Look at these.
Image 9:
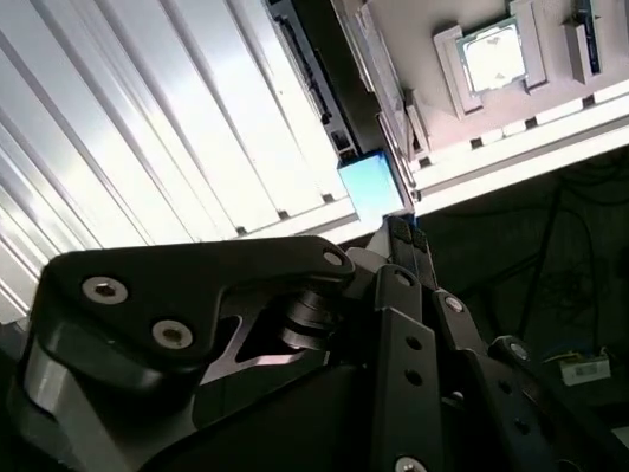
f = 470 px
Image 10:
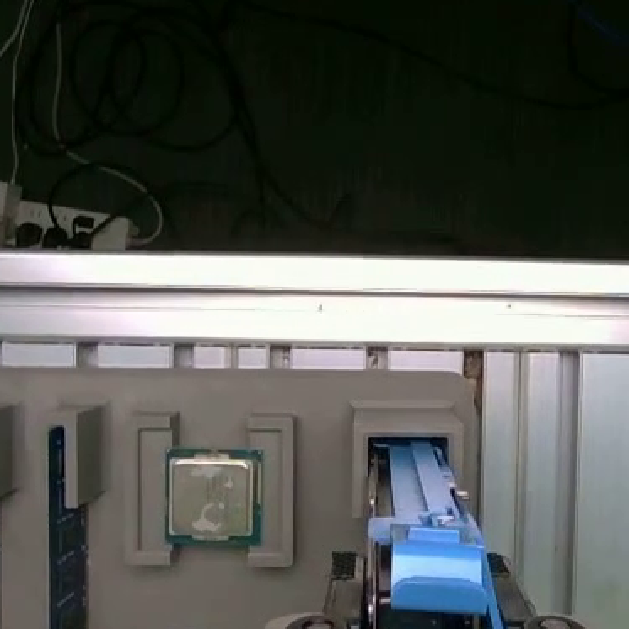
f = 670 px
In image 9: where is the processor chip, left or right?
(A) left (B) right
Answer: (B)
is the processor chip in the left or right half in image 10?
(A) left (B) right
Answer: (A)
